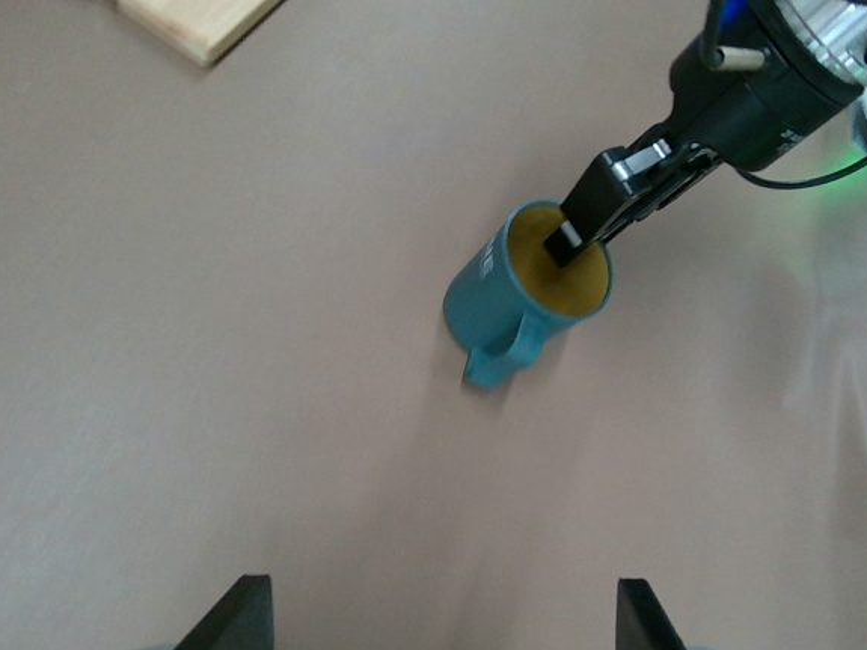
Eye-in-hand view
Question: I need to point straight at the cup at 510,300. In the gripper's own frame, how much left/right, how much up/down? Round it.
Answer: 3 centimeters to the right, 9 centimeters up

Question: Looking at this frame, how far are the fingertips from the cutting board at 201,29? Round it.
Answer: roughly 40 centimeters

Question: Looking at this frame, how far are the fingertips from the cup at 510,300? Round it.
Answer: roughly 21 centimeters

